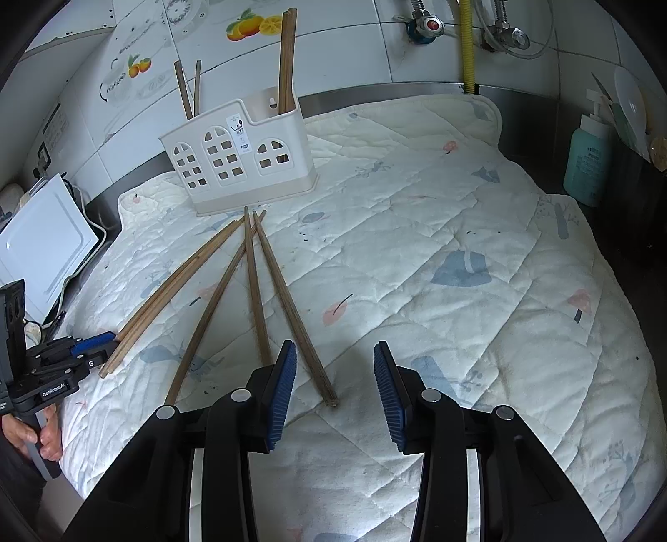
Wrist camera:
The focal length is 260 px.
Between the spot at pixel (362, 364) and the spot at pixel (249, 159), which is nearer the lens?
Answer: The spot at pixel (362, 364)
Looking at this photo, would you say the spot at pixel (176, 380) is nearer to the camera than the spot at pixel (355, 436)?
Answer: No
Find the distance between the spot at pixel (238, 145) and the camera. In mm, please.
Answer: About 257mm
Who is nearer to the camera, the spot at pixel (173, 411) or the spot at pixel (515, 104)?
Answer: The spot at pixel (173, 411)
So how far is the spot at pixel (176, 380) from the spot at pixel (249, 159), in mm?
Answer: About 251mm
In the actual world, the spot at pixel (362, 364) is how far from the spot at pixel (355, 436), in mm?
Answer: About 42mm
